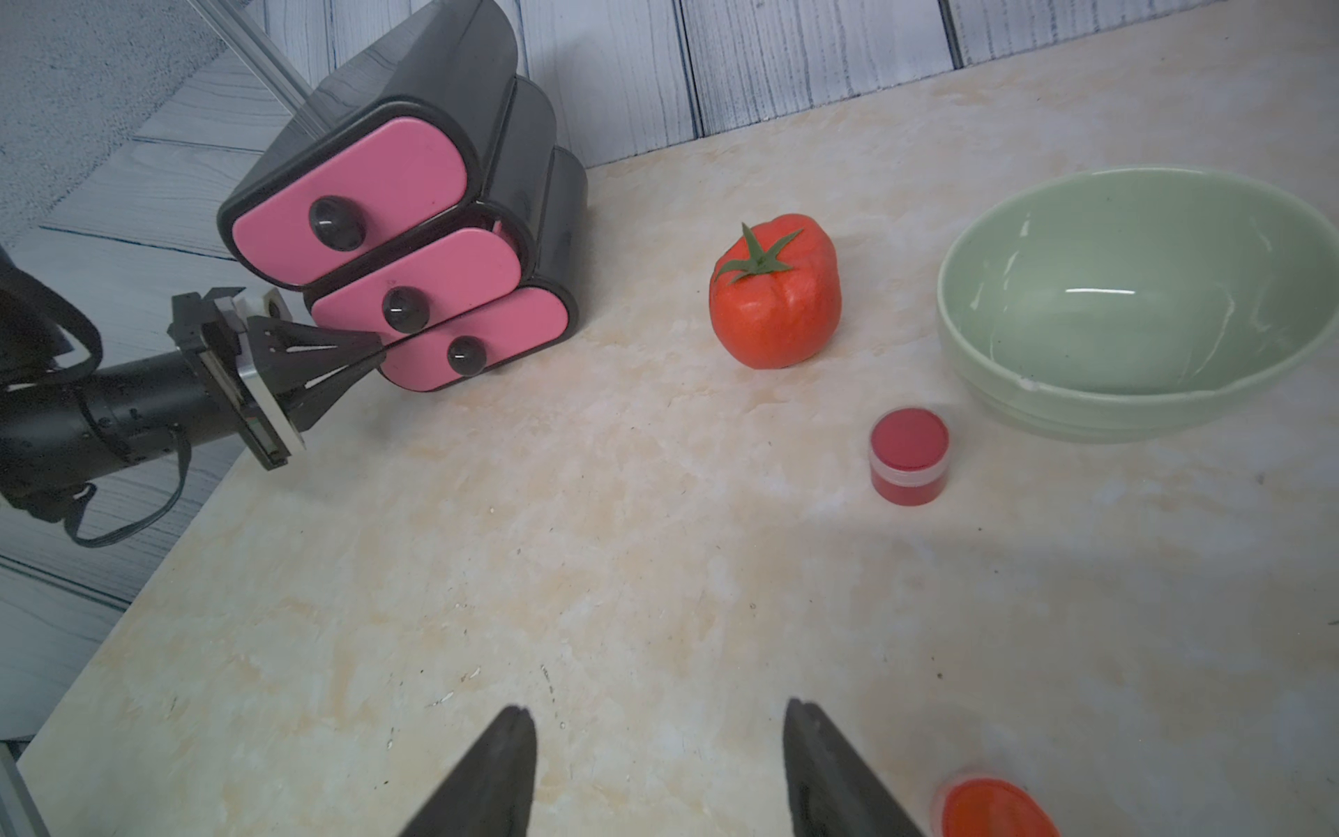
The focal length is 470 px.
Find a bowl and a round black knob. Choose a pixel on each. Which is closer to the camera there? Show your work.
Bowl: at (1141, 291), depth ≈ 20.4 cm
Round black knob: at (332, 216), depth ≈ 28.6 cm
Depths: 20.4 < 28.6
Answer: bowl
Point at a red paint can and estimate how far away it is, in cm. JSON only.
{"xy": [909, 440], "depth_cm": 20.5}
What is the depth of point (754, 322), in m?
0.25
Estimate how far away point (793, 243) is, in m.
0.25
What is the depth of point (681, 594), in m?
0.25
